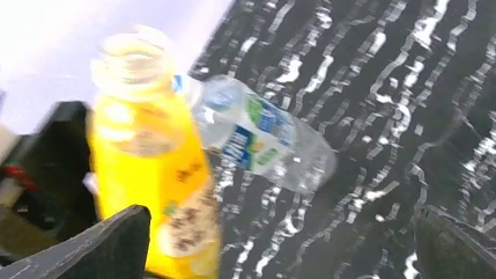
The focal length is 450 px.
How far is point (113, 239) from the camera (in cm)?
11.8
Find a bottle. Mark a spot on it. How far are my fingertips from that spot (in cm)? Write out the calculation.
Where the fingertips would meet: at (283, 218), depth ~ 14.9 cm
Bottle: at (149, 160), depth ~ 20.2 cm
Ahead = object depth - fingertip depth = 20.2 - 14.9 = 5.3 cm
Right of the fingertips ~ -6.0 cm
Down from the fingertips ~ -1.9 cm
Distance = sqrt(ahead**2 + right**2 + down**2) = sqrt(5.3**2 + (-6.0)**2 + (-1.9)**2) = 8.2 cm
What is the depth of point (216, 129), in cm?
39.9
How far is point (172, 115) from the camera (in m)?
0.204
